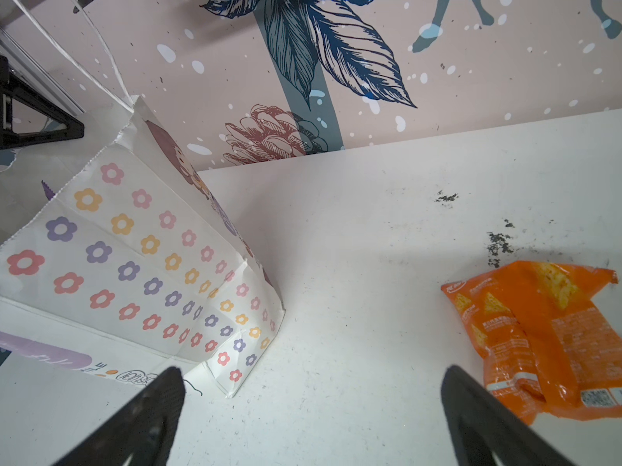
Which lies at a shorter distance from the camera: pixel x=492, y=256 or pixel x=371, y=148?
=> pixel x=492, y=256
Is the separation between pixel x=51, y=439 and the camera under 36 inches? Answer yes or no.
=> yes
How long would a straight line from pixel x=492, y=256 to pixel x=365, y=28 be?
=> about 13.6 inches
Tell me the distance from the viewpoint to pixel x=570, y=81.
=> about 14.2 inches
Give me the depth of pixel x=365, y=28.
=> about 15.1 inches
